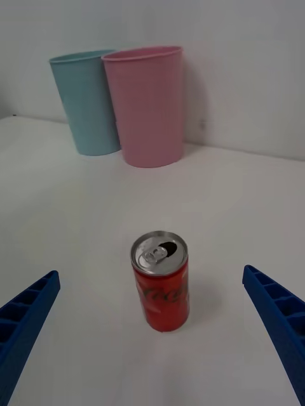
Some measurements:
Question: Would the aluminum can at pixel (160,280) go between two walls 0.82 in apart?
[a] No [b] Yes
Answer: a

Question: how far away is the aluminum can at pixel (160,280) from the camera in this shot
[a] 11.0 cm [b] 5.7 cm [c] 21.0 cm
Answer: c

